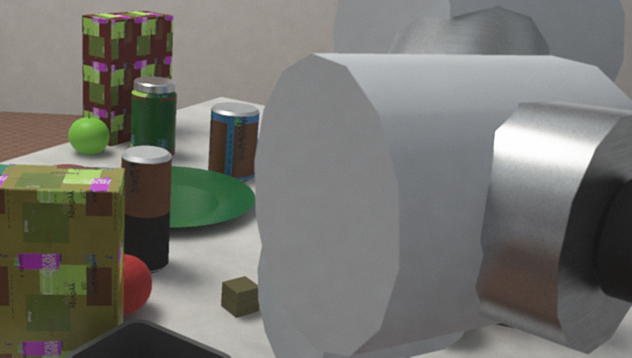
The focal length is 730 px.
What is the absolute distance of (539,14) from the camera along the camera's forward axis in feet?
1.174

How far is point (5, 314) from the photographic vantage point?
1.901 feet

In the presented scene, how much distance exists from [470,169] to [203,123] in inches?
48.26

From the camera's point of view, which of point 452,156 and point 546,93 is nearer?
point 452,156

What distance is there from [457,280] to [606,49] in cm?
20.8

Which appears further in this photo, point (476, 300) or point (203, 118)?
point (203, 118)

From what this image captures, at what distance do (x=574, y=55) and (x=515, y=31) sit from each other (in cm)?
5.7

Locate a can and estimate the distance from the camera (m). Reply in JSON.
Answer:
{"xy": [233, 139], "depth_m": 1.086}

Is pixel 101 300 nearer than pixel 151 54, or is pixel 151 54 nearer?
pixel 101 300

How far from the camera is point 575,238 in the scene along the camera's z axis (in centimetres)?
22.2

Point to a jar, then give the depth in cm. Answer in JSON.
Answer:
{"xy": [153, 112], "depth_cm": 114.3}

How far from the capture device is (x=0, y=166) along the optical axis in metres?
0.650

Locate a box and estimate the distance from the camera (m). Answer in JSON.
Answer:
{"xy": [121, 62], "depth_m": 1.200}

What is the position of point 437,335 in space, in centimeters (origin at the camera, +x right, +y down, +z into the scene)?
(4.5, 5.7, 26.5)

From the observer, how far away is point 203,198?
1.025 meters

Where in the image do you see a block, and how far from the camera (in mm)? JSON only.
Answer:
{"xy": [240, 297], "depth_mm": 725}

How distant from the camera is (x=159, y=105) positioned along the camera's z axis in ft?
3.745

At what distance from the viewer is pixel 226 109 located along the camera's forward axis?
1092mm

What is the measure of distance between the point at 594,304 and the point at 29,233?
44.7cm

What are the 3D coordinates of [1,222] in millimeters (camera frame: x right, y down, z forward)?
(-240, 33, 554)

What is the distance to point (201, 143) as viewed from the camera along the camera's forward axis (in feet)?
4.240
